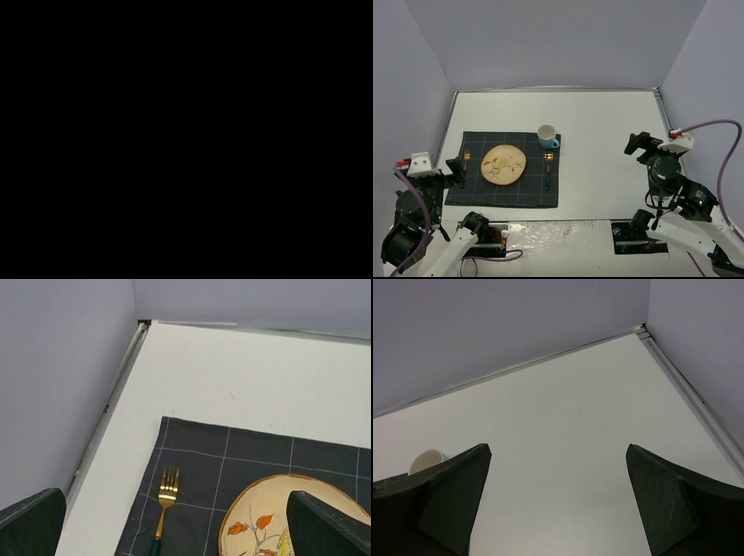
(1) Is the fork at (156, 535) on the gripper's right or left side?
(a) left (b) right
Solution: (a)
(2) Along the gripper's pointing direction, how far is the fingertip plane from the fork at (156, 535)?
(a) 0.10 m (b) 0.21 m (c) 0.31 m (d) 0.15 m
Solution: (d)
